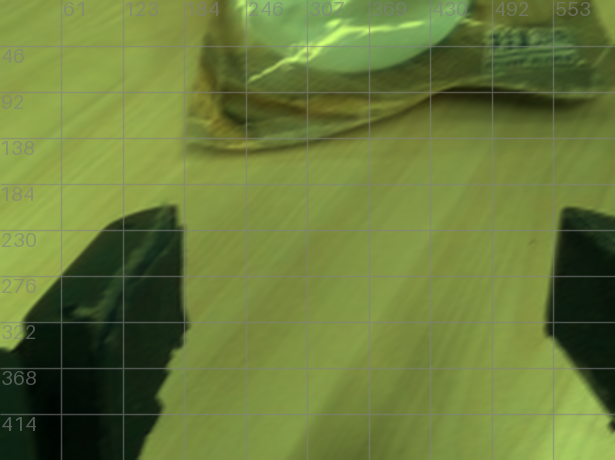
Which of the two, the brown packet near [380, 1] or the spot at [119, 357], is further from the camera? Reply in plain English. The brown packet near [380, 1] is deeper.
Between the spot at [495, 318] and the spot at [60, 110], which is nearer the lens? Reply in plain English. Should be the spot at [495, 318].
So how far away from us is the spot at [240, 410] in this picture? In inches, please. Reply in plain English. It's roughly 6.1 inches from the lens.
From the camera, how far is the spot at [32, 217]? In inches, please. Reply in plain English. Estimated at 7.3 inches.
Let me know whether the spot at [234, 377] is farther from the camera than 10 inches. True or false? False.
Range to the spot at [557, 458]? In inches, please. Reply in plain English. It's roughly 5.9 inches from the lens.
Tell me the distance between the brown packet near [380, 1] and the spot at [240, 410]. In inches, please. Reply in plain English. It comes to 5.4 inches.
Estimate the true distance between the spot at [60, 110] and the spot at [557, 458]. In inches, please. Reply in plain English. Just about 7.3 inches.
